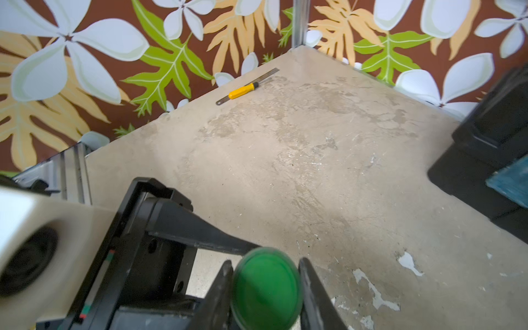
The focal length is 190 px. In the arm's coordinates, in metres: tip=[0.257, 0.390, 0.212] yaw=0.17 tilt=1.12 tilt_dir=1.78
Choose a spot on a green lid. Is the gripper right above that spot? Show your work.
Green lid: at (267, 288)
Going straight down, the gripper lands at: (264, 270)
Error right in the picture ~ 0.003 m
Error up in the picture ~ -0.009 m
Picture right, in the arm's axes = (cos(yaw), sin(yaw)) = (cos(0.17), sin(0.17)) = (0.986, 0.169)
Picture up, in the arm's axes = (-sin(yaw), cos(yaw)) = (-0.169, 0.986)
Move = error right * picture right + error up * picture up = 0.003 * (0.986, 0.169) + (-0.009) * (-0.169, 0.986) = (0.004, -0.008) m
Target = tip + move = (0.257, 0.390) + (0.004, -0.008) = (0.261, 0.382) m
Length of the move = sqrt(0.004**2 + (-0.008)**2) = 0.009 m
Lined up (within 0.02 m)? 0.009 < 0.02, so yes
